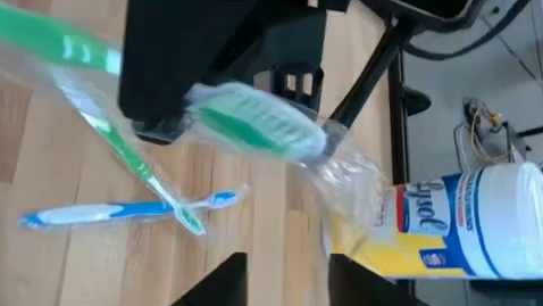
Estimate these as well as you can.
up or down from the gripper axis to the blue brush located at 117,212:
down
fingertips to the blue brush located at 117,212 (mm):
225
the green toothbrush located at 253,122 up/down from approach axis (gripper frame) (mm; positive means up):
+44
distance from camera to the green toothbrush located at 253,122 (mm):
83
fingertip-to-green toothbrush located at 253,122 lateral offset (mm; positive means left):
+10
